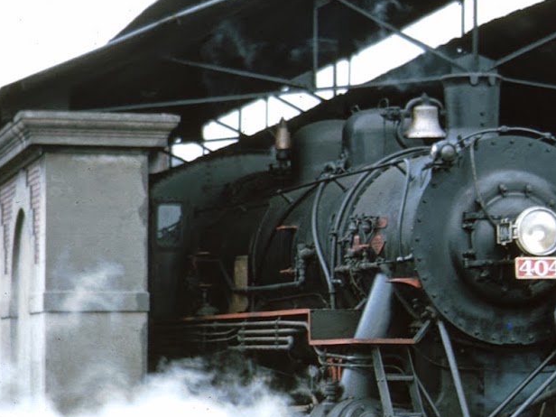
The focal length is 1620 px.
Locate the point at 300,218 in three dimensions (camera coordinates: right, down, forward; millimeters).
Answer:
(190, 89, 13872)

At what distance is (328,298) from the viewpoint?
12706 mm

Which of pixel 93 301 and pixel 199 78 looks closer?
pixel 93 301

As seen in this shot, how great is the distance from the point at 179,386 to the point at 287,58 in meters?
5.06

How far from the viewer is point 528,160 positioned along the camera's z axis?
38.7 feet

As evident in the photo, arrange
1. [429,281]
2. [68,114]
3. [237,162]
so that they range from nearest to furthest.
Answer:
[429,281] < [68,114] < [237,162]

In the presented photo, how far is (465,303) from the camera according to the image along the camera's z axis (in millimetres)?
11479

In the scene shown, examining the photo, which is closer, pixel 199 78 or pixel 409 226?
pixel 409 226

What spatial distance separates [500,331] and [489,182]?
1083 mm

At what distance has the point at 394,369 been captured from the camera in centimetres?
1161

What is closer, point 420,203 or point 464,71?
point 420,203

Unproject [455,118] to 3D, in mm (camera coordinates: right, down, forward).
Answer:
(1457, -739, 13295)

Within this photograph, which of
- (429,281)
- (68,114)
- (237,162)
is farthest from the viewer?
(237,162)

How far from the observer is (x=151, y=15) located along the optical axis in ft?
51.0

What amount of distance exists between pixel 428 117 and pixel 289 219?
2275mm

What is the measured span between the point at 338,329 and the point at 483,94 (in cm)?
261

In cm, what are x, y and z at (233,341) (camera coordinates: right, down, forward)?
(-40, 118, 1438)

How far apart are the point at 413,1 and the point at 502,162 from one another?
6.49m

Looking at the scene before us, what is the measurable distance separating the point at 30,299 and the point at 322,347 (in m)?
4.79

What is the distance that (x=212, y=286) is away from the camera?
53.1ft

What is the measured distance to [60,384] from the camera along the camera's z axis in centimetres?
1450

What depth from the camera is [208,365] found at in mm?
15006

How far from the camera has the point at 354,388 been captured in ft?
38.5
